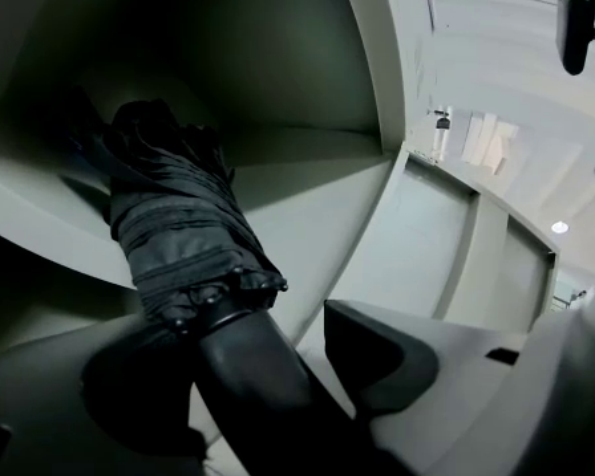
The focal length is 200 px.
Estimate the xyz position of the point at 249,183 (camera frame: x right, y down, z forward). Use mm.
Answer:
(-70, -79, 278)

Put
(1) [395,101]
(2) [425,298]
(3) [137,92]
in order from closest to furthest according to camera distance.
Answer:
(1) [395,101] → (2) [425,298] → (3) [137,92]

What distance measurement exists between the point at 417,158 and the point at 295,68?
164 millimetres

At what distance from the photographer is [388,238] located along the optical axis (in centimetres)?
18.5

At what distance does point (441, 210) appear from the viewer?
0.186 m

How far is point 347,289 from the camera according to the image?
0.164m

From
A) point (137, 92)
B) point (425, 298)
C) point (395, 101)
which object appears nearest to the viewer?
point (395, 101)

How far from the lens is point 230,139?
359 millimetres

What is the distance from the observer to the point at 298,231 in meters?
0.215

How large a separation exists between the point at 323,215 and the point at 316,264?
0.053 metres

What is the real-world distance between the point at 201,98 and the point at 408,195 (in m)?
0.416

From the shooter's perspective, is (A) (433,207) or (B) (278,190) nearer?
(A) (433,207)

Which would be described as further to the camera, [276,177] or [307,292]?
[276,177]

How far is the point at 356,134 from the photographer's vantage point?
23.2 cm

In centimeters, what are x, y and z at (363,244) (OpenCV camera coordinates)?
(5.5, 0.6, 16.7)

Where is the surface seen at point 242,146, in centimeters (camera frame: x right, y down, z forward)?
(-9.8, -16.7, 32.9)

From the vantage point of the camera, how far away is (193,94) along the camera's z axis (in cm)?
31.3

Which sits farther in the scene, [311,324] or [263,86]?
[263,86]

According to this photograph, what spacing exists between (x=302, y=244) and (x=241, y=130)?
0.295 metres

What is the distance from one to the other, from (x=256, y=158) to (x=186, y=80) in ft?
0.766

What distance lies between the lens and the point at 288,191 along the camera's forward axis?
242 millimetres

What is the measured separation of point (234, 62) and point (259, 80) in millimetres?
46

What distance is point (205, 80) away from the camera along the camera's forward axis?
26.0cm
